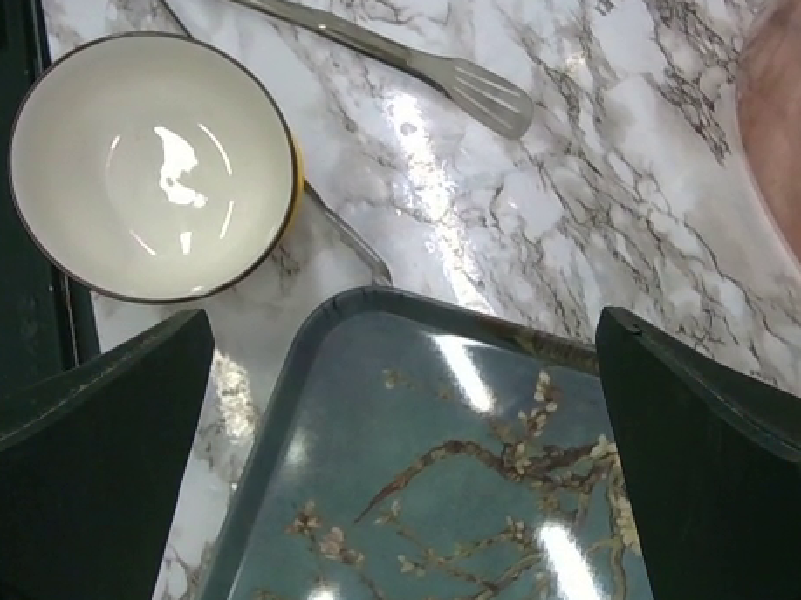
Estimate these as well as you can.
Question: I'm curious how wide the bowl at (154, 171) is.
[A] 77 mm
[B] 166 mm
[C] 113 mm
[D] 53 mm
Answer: [C]

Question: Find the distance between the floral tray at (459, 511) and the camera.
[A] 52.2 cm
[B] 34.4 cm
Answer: [B]

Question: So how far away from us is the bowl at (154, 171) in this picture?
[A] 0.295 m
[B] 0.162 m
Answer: [A]

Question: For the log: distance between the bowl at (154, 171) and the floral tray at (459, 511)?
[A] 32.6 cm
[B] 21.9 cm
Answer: [B]

